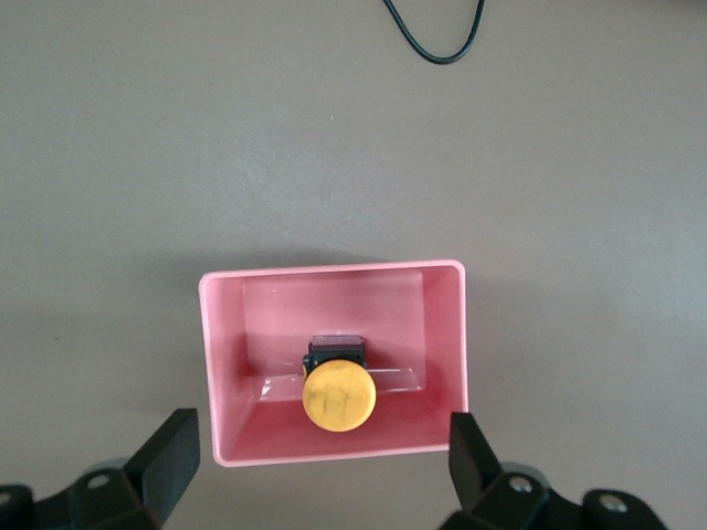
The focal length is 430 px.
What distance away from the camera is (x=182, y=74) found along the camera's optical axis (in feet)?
0.93

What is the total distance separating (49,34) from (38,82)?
0.03 meters

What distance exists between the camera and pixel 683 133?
312 mm

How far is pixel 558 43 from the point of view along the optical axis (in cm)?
30.0

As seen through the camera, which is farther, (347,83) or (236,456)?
(347,83)

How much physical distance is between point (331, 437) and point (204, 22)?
0.926 ft

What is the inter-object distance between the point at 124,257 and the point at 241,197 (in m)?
0.09

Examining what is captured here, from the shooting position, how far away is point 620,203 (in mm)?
312

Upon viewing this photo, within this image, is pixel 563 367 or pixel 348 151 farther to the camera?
pixel 563 367

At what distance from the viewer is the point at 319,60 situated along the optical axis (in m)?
0.29

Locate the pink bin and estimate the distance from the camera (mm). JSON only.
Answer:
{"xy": [442, 332], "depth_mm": 269}

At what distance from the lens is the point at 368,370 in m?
0.31

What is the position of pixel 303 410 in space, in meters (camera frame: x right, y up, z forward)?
(-0.036, -0.098, 0.291)

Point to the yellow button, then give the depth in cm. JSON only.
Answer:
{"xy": [339, 395], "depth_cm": 22.2}

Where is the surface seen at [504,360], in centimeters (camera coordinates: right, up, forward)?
(10.9, -6.9, 31.4)

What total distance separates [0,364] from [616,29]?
1.610ft

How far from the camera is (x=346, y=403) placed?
0.22 m

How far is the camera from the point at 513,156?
304mm

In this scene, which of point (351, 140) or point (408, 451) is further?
point (351, 140)
